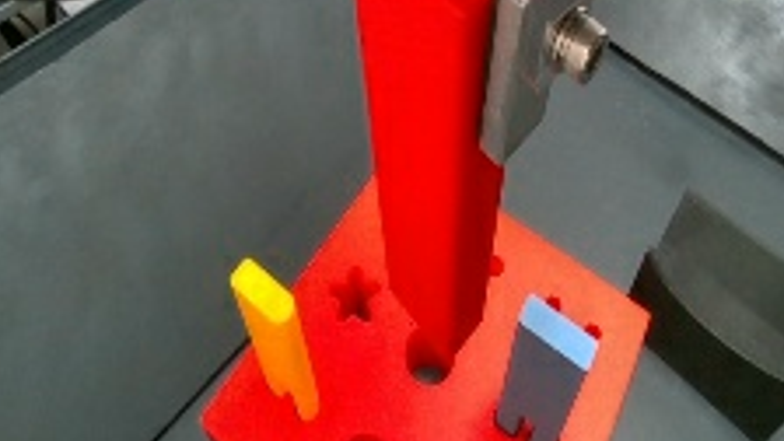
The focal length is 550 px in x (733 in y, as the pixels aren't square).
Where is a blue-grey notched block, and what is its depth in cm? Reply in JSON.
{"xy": [551, 355], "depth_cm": 28.3}
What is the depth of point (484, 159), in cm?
15.3
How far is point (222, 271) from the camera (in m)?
0.430
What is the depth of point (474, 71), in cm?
12.2
